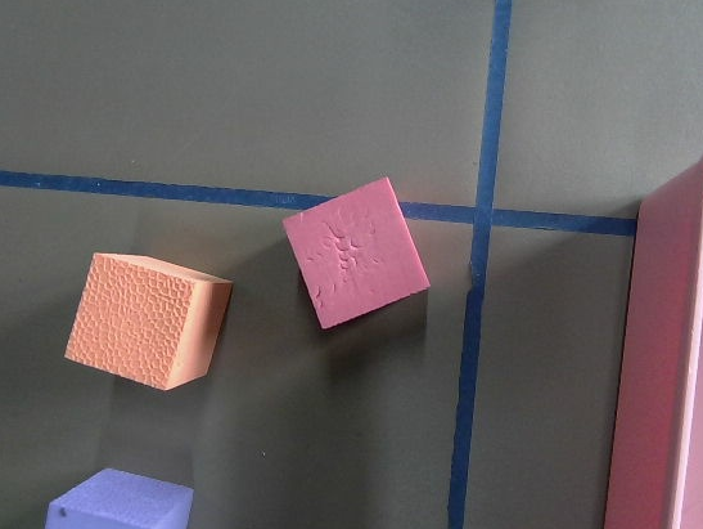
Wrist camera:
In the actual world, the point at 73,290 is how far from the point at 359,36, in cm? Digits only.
24.3

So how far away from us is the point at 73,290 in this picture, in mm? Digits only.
384

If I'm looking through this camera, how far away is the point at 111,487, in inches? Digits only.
13.9

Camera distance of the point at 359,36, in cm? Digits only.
36.6

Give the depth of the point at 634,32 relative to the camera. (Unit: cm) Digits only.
34.7

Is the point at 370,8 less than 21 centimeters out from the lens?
no

